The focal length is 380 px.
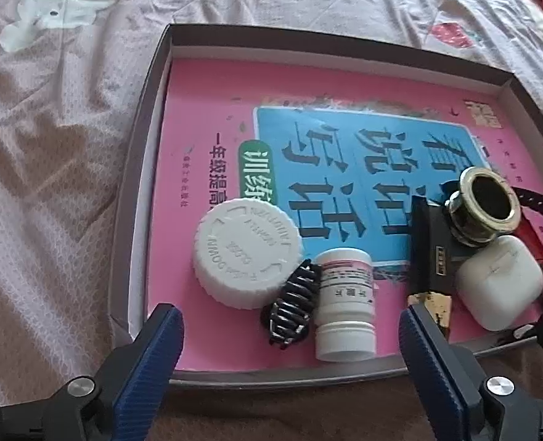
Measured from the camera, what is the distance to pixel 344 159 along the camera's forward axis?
0.750 ft

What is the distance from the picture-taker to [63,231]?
180 millimetres

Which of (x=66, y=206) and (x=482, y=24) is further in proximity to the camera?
(x=482, y=24)

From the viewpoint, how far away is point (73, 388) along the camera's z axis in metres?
0.07

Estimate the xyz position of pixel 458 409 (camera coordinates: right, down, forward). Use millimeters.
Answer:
(39, 41, 67)

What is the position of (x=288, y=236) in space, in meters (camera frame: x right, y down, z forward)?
(0.008, 0.008, 0.175)

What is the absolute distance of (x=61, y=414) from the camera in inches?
2.49

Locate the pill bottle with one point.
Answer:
(344, 305)

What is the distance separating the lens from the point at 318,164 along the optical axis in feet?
0.73

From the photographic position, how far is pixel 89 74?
9.25 inches

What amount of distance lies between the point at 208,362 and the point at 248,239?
5.8 cm

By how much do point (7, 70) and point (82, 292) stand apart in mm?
195

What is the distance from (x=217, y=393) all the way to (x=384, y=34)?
1.129 feet

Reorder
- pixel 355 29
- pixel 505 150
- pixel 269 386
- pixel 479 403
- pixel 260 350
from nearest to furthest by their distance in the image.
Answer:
1. pixel 479 403
2. pixel 269 386
3. pixel 260 350
4. pixel 505 150
5. pixel 355 29

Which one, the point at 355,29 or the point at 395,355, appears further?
the point at 355,29

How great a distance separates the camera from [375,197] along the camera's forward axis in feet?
0.71

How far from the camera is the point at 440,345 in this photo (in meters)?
0.09

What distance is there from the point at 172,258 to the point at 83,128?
103mm
